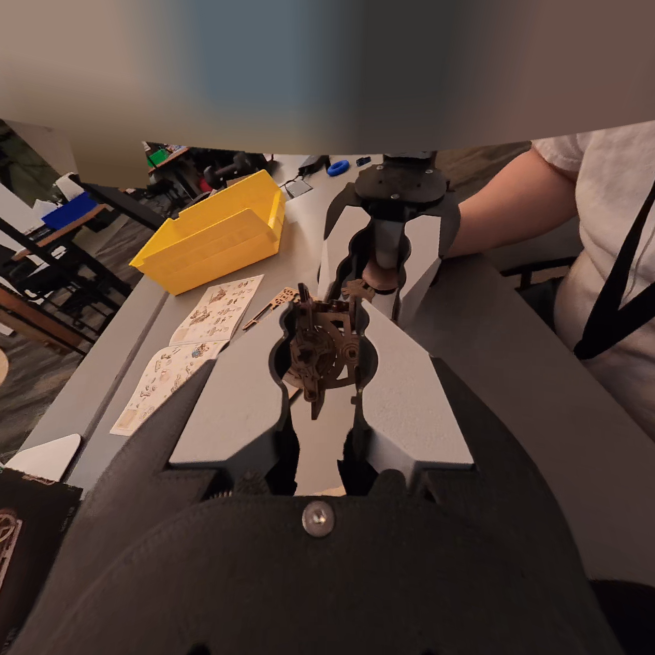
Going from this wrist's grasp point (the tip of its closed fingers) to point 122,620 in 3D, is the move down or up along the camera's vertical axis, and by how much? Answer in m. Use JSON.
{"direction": "down", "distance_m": 0.057}

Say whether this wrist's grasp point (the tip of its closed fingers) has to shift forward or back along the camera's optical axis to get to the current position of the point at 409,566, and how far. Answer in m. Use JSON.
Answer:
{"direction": "back", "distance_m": 0.108}

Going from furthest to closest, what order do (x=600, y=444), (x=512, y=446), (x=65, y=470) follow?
(x=65, y=470)
(x=600, y=444)
(x=512, y=446)

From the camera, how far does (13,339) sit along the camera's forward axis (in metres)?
3.595

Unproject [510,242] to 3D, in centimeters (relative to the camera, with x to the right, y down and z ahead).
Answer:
(21.7, -10.1, 32.6)

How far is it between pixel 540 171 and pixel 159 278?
63.9 cm

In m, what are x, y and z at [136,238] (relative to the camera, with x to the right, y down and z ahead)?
(-3.279, -1.530, 4.713)

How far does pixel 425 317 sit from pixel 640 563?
21.4cm

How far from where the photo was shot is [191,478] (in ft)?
0.199

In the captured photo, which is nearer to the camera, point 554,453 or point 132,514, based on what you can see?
point 132,514

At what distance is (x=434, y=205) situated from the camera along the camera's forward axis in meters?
0.210

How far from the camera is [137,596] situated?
0.136 feet

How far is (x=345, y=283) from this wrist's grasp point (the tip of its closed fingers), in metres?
0.075

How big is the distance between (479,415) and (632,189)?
0.254 meters

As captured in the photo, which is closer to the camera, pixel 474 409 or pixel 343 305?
pixel 474 409

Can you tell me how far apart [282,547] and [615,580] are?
202mm

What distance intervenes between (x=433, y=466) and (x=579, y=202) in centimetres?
31.3

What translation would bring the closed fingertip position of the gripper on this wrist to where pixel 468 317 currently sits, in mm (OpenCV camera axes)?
(143, 4, 125)

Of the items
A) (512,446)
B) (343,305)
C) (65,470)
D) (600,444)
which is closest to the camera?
(512,446)

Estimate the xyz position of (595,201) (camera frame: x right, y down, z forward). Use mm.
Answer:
(225, -106, 230)

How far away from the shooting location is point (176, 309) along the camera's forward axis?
566 mm

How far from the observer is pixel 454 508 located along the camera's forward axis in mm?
55

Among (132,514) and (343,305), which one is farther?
(343,305)

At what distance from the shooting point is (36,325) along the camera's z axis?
6.576 ft

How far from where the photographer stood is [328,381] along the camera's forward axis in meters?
0.154

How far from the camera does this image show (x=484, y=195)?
31.3 cm

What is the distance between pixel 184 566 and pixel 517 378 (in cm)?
25.1
